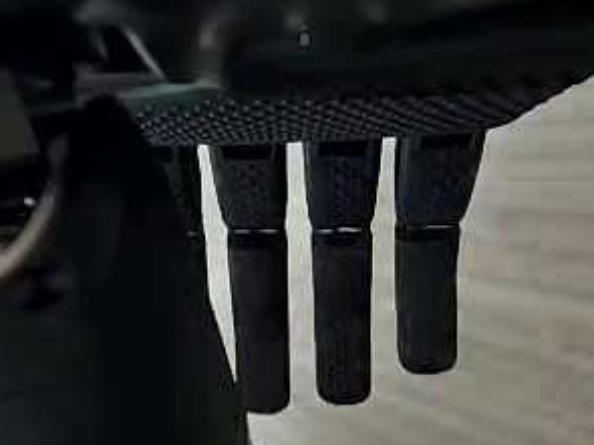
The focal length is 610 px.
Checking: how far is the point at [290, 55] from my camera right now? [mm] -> 64 mm
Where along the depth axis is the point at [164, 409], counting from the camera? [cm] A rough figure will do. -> 6 cm
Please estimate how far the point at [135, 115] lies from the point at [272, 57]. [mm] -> 21 mm
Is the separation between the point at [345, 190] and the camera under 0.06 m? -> no
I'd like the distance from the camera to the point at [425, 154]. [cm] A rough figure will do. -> 12 cm
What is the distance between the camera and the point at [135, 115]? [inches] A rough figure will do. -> 3 in
